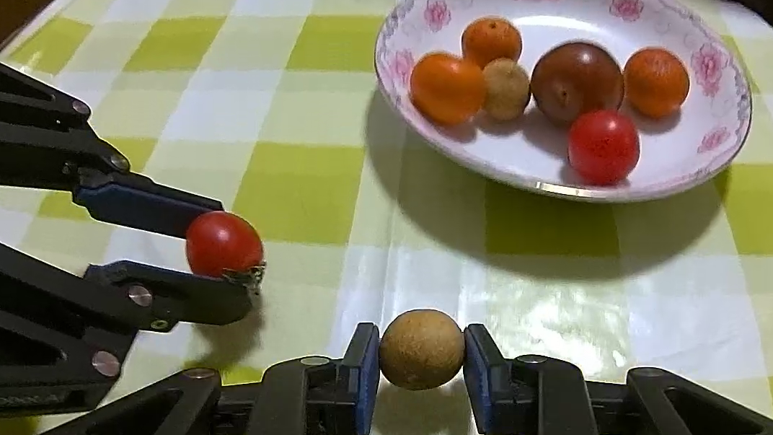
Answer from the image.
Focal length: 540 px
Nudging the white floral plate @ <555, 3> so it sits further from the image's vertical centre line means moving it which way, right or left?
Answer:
Right.
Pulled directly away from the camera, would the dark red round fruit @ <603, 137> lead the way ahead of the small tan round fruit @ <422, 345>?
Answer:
Yes.
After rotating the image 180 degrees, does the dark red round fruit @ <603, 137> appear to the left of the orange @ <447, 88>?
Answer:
Yes.
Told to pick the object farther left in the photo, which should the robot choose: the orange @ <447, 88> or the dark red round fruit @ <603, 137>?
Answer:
The orange.
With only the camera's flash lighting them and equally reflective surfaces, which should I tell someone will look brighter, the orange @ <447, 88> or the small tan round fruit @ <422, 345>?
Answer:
The small tan round fruit.
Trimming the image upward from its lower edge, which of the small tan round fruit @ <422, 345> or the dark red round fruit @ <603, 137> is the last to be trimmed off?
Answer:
The dark red round fruit.
